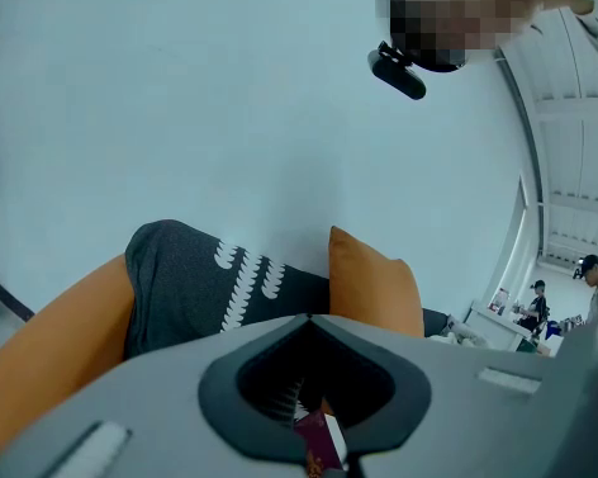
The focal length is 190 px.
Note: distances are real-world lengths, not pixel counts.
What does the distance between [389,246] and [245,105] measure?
637 mm

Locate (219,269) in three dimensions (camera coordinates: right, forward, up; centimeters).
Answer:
(-17.6, 41.1, -6.9)

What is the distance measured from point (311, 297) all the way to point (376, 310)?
0.607 ft

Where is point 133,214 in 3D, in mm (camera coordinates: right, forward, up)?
(-392, 373, 51)

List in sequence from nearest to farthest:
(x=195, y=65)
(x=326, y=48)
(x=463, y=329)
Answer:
(x=195, y=65), (x=326, y=48), (x=463, y=329)

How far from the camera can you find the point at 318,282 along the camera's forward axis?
54.4cm

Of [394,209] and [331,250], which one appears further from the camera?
[394,209]

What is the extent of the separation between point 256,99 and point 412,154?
0.56 m

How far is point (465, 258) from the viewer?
0.90m

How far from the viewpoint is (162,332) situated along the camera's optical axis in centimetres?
35.0

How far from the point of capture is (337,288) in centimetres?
43.5

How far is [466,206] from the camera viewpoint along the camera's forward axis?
2.606ft

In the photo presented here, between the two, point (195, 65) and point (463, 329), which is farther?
point (463, 329)

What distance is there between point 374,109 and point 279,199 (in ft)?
1.39

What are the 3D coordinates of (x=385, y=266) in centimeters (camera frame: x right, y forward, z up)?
(23.3, 48.7, -7.8)

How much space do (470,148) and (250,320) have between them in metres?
1.23

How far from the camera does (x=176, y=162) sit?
15.03 inches

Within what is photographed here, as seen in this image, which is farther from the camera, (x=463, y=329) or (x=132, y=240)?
(x=463, y=329)

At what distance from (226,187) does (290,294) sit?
312mm

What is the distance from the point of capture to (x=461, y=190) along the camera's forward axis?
29.60 inches

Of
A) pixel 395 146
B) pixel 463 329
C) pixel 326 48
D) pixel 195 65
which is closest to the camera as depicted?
pixel 195 65

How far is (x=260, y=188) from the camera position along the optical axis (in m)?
0.46

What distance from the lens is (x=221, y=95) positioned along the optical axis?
37.1 centimetres
